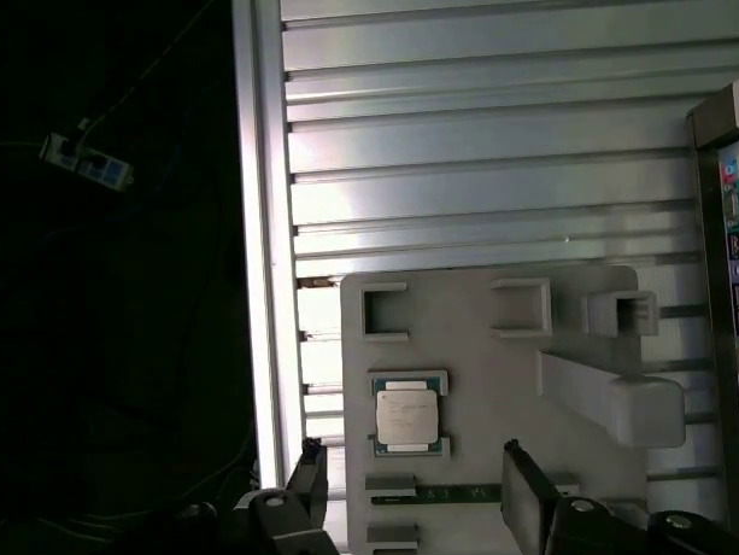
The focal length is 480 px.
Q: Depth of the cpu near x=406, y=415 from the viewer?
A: approximately 0.332 m
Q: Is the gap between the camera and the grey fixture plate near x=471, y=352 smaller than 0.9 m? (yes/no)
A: yes
